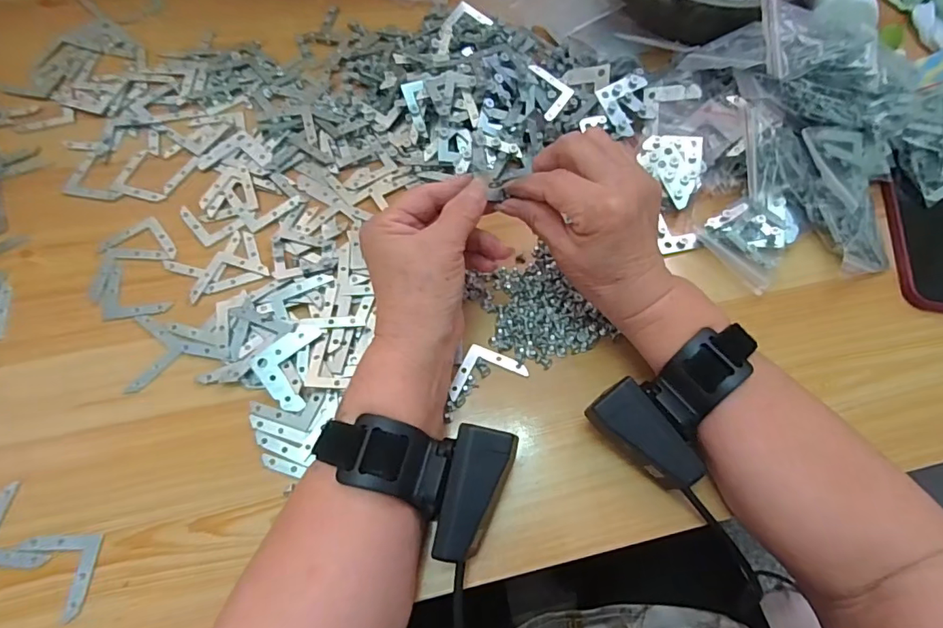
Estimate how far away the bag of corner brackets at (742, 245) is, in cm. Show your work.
Edge pixels: (703, 225), (769, 284)
True size: about 6.6 cm
Apparent size = sqrt((769 - 703)^2 + (284 - 225)^2) = 89 px
Focal length: about 510 px
Distance = focal length * true size / apparent size = 510 * 6.6 / 89 = 37.8 cm
